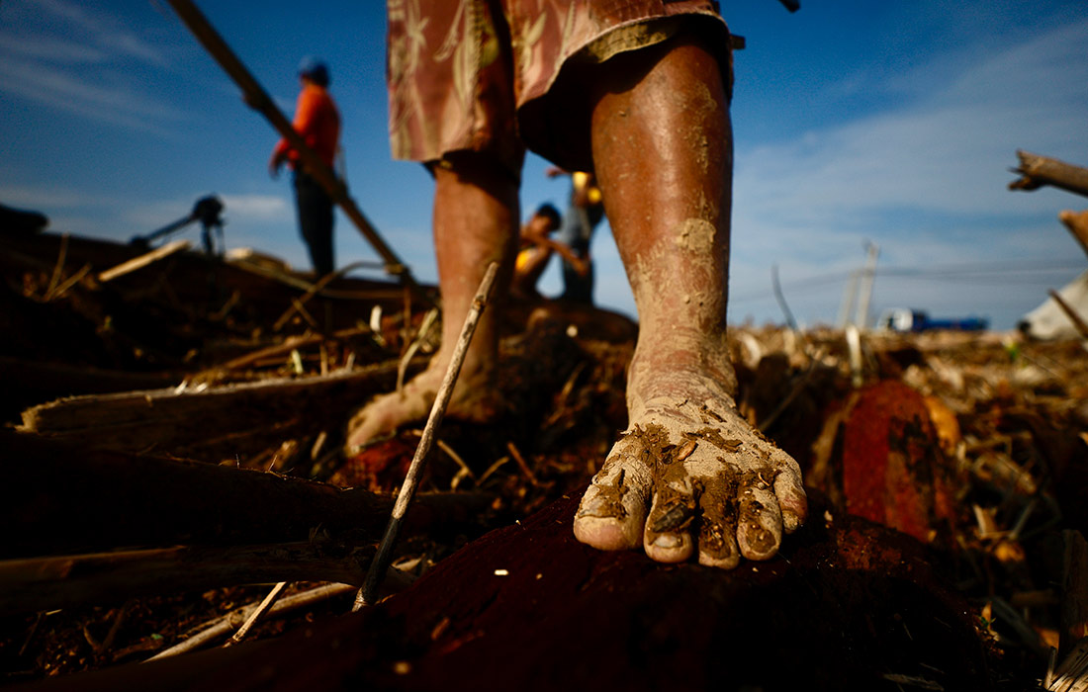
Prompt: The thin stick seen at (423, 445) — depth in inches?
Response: 12.7 inches, roughly.

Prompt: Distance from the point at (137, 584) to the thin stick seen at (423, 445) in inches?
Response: 5.3 inches or so.

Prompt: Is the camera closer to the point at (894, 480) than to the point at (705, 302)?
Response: No.

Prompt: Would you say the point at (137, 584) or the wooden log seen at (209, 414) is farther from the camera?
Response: Farther: the wooden log seen at (209, 414)

